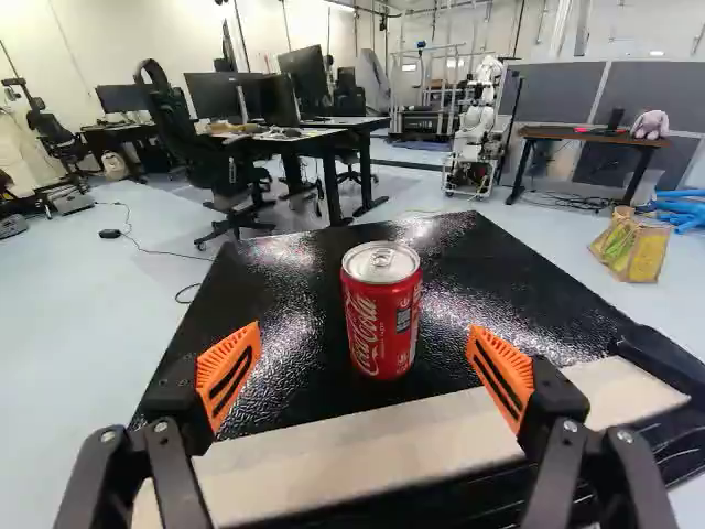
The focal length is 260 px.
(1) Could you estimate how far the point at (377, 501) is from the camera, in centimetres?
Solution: About 16.1 cm
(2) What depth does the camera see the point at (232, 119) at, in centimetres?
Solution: About 224.0 cm
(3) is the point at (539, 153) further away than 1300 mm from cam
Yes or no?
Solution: Yes
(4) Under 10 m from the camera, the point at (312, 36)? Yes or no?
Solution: Yes
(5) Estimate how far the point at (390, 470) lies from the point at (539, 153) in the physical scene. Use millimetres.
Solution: About 3516 mm
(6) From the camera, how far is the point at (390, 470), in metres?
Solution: About 0.170 m
